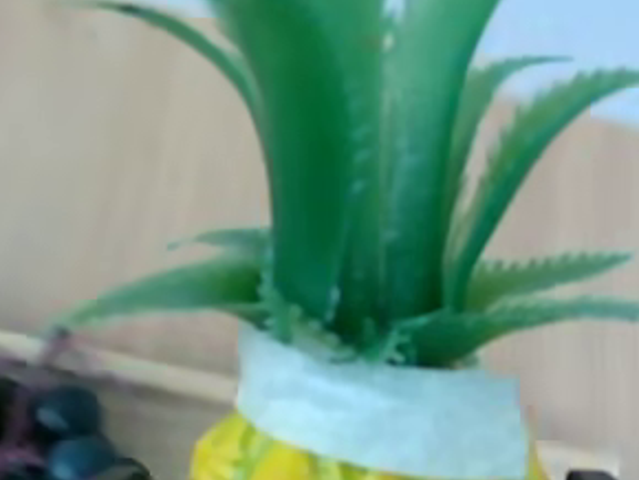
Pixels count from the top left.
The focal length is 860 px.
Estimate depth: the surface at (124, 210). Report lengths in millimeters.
Approx. 336 mm
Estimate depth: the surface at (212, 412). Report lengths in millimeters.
Approx. 302 mm
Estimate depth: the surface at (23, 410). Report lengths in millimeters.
Approx. 268 mm
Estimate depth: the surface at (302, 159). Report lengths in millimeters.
Approx. 95 mm
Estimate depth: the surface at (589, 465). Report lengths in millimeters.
Approx. 292 mm
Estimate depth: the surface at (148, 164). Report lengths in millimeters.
Approx. 343 mm
